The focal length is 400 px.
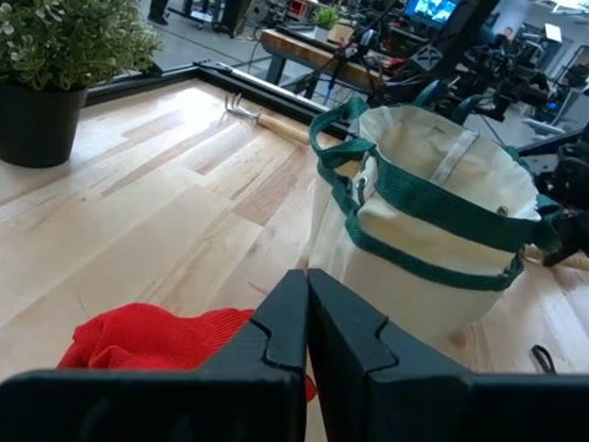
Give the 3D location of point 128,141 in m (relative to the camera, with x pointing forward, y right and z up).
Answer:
(0.460, -0.198, 0.094)

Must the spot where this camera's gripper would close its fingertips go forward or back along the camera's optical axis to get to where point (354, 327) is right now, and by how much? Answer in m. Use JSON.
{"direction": "back", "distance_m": 0.037}

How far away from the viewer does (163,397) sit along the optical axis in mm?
34

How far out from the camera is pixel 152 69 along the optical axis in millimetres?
619

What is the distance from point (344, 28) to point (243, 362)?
7.555ft

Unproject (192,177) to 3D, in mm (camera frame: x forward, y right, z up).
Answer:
(443, -116, 49)

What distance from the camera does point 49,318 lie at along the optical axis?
0.237 meters

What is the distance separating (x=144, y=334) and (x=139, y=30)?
0.868 ft

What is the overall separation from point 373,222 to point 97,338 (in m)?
0.161

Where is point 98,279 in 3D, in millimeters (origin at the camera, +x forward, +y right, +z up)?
(277, -142, -42)

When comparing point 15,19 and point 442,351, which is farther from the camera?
point 442,351

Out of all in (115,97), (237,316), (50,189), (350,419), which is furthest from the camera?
(115,97)

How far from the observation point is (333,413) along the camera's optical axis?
3.09 inches

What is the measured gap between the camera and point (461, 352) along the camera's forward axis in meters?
0.353

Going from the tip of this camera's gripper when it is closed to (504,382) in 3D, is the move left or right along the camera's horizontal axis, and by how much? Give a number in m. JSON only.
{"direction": "right", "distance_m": 0.017}

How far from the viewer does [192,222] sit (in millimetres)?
372

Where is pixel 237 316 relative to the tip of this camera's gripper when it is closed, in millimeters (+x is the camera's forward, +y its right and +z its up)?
(110, -34, -33)

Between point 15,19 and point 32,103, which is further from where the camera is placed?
point 32,103

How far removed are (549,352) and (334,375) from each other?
413 mm

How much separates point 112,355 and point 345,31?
2213 millimetres

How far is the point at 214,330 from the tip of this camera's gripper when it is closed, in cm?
11.4

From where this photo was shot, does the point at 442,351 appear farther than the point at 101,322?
Yes

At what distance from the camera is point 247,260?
354 mm

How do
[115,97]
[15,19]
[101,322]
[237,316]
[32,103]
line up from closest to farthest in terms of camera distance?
[101,322] < [237,316] < [15,19] < [32,103] < [115,97]

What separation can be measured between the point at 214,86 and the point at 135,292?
57.8 cm

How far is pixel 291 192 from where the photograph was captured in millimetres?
495

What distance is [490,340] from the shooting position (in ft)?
1.258
